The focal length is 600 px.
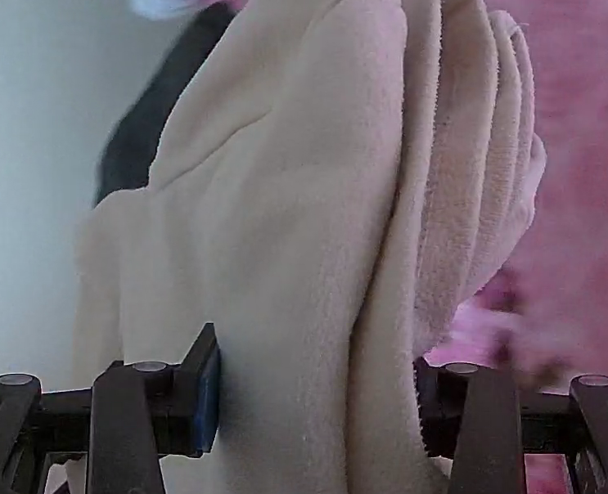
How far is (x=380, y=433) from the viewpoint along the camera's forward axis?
0.324 ft

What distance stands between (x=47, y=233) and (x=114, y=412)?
1673 mm

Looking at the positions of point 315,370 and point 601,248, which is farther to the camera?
point 601,248

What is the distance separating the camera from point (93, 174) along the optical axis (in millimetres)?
1696

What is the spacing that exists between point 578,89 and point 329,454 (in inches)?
15.90

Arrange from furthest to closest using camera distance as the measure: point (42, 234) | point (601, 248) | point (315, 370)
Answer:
point (42, 234)
point (601, 248)
point (315, 370)

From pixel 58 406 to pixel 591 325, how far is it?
39.3 centimetres

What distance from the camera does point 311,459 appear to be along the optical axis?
0.100 metres

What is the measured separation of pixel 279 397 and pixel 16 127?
5.712ft

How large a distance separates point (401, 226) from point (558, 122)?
1.248ft

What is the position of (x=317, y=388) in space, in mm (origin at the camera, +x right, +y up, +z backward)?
(2, -24, -101)

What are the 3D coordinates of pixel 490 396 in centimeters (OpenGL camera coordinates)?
(2.9, -2.3, -9.0)

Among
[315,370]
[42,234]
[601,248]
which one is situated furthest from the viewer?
[42,234]

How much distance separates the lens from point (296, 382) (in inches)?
4.02

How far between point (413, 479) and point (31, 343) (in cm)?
165.1

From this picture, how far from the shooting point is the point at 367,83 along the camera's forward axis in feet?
0.348

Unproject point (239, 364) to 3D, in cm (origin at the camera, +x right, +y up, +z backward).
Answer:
(-1.2, -2.2, -11.3)

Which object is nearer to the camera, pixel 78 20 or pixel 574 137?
pixel 574 137

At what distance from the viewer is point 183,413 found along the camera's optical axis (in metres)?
0.096

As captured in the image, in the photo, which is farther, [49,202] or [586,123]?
[49,202]

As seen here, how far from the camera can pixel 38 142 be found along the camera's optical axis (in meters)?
1.627

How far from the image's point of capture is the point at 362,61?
107 mm

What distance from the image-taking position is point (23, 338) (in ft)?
5.023
